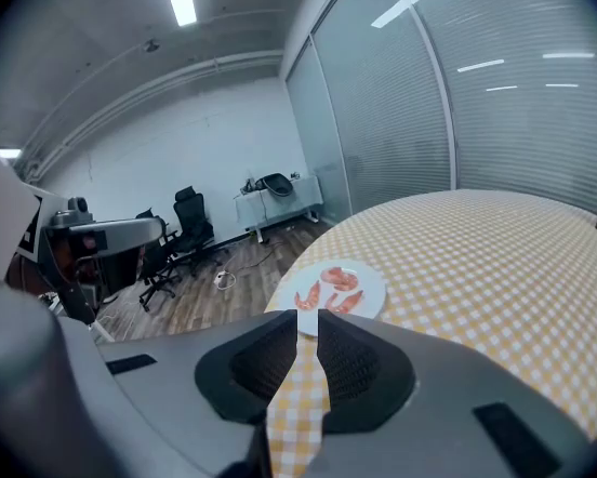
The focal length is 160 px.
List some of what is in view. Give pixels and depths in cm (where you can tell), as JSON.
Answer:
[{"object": "white plate", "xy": [332, 284], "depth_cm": 24.5}, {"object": "round yellow-checked table", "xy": [500, 269]}]

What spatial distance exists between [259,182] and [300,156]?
85.8 cm

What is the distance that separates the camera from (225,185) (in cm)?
242.0

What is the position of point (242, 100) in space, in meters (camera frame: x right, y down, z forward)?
(-0.910, -2.185, 2.041)

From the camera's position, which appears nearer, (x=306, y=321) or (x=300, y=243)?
(x=306, y=321)

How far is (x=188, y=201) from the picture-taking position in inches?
84.61

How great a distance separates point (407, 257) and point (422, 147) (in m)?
0.919

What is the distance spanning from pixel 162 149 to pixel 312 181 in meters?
2.456

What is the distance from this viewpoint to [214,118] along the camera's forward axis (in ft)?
6.718

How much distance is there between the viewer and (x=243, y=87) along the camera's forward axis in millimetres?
1973

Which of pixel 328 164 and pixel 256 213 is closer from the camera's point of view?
pixel 328 164

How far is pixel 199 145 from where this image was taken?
213.0cm

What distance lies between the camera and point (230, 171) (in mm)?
2370

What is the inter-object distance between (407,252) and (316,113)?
202.2 centimetres

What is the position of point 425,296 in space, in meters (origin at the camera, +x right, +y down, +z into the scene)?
(0.165, 0.078, 0.176)

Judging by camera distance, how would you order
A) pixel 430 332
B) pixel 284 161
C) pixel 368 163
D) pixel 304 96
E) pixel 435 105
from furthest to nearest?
pixel 284 161
pixel 304 96
pixel 368 163
pixel 435 105
pixel 430 332

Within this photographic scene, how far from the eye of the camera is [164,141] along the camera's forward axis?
76.93 inches

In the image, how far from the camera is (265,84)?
202.2 centimetres
